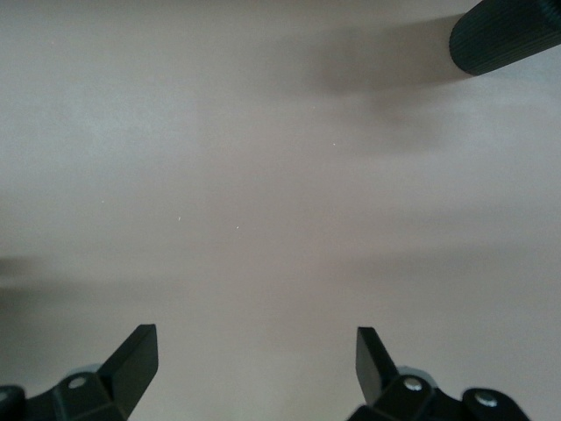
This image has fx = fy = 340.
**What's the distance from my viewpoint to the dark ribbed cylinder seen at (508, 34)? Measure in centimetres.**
38 cm

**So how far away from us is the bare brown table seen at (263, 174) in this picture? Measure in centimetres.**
55 cm

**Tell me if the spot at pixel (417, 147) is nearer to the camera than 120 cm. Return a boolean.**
true

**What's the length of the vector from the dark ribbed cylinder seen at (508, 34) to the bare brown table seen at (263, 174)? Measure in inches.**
14 in

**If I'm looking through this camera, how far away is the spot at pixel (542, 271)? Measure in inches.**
23 in

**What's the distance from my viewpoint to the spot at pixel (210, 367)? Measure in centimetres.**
61 cm

